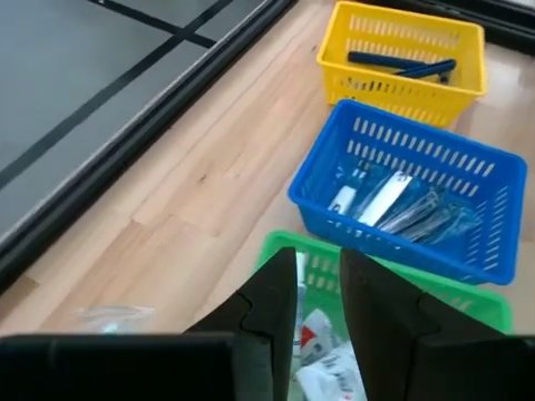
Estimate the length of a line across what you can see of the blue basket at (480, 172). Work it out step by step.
Real size ≈ 15.1 cm
Edges: (305, 159), (518, 229)
Size in pixels = √((518 - 305)² + (229 - 159)²) = 224 px
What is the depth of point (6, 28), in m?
1.786
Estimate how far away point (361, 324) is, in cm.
8.4
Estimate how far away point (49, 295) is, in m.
0.263
